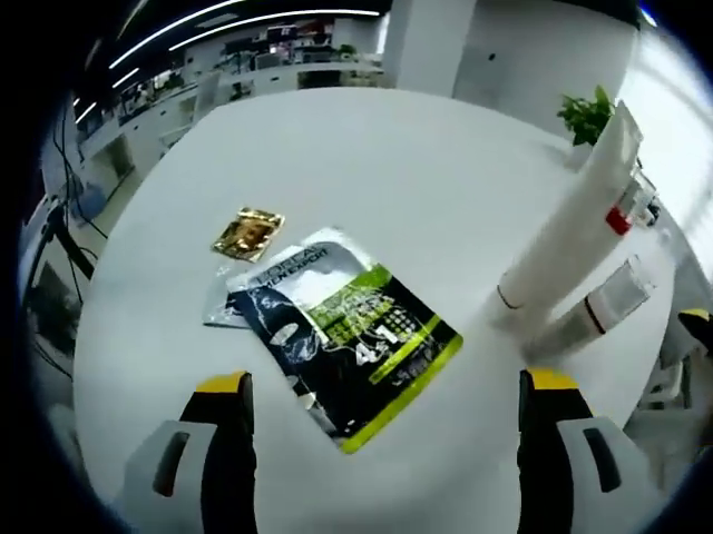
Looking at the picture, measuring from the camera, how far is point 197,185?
0.256 metres

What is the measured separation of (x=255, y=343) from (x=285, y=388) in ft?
0.135

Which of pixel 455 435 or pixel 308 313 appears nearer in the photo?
pixel 455 435

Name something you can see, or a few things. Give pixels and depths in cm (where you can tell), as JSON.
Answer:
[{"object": "small bottle", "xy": [597, 312]}, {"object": "dark green sachet", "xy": [345, 339], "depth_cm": 16.0}, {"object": "white tube", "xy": [568, 217], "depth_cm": 9.1}, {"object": "small gold sachet", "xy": [248, 233], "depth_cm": 21.0}]

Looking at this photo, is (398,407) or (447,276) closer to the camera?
(398,407)

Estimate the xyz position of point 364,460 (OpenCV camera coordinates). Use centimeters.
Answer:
(-0.9, 11.6, 11.4)

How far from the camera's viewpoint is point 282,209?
0.235 meters

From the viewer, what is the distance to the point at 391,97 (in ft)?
2.101

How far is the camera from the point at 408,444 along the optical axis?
123 mm

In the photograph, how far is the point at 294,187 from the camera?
261 millimetres

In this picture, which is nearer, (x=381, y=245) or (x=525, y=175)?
(x=381, y=245)

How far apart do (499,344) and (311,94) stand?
0.868 meters

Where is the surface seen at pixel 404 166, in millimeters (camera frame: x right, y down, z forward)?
(36, -158, 318)

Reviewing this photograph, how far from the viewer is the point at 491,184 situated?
13.02 inches

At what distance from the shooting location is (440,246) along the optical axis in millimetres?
228

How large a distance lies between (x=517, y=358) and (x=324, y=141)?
406 millimetres

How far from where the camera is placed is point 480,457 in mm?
117

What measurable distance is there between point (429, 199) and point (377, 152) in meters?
0.133
